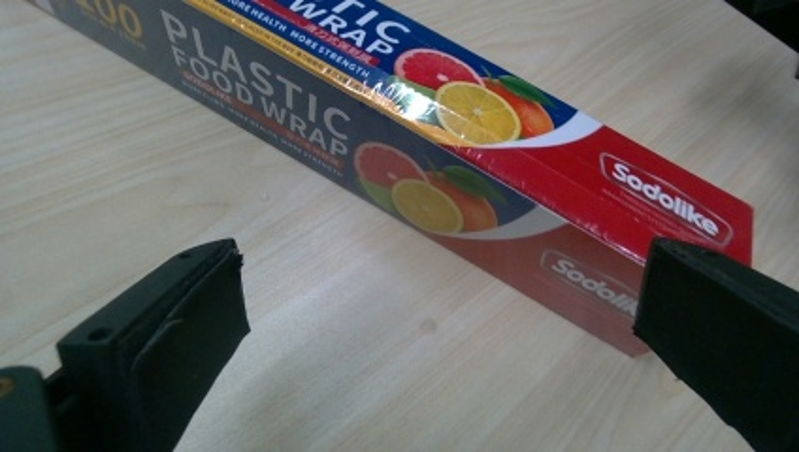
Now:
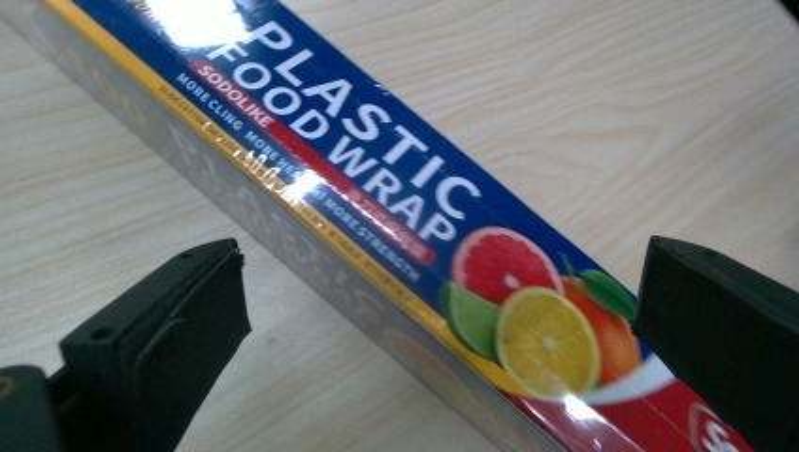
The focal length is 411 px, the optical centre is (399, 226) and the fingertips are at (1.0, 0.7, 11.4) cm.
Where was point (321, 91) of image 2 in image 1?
out of view
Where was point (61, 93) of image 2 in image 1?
[65, 37]
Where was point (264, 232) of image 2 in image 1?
[247, 105]
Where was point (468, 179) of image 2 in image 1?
[399, 23]
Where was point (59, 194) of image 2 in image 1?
[70, 106]
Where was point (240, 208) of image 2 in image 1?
[225, 87]
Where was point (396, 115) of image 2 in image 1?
out of view
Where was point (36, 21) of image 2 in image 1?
out of view
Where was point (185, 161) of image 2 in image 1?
[176, 58]
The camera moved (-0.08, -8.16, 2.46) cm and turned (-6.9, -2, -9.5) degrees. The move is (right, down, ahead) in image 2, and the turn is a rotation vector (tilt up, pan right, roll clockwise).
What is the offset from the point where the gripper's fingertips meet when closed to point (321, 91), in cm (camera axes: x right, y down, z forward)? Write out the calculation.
Match in image 1: out of view, so can't triangulate
Estimated depth ≈ 11.9 cm
Right of the camera = (x - centre x) · depth / focal length = (321 - 399) · 11.9 / 411 = -2.3 cm
Down from the camera = (y - centre y) · depth / focal length = (91 - 226) · 11.9 / 411 = -3.9 cm
Offset = (right, down, depth) - fingertips = (-2.3, -3.9, 11.9) - (1.0, 0.7, 11.4) = (-3.3, -4.6, 0.5) cm
Between the fingers? no
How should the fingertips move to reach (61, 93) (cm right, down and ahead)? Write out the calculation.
Match in image 1: (65, 37)
Lens distortion: small
Corrected for the turn = (65, 37) rotated by (6.9, 2, 9.5) degrees = (106, -76)
Shift in y = -76 - 93 = -169 px
Pixels from centre = -76 - 226 = -302 px
Depth = (focal length · move down - pixels from centre · move ahead) / shift = (411 · (-8.16) - (-302) · 2.46) / (-169) = (-3353.76 - (-742.92)) / (-169) = -2610.84 / (-169) = 15.4 cm
Right of the camera ≈ -12.9 cm
Down from the camera ≈ -5.1 cm
Offset = (right, down, depth) - fingertips = (-12.9, -5.1, 15.4) - (1.0, 0.7, 11.4) = (-13.9, -5.8, 4.0) cm
Between the fingers? no
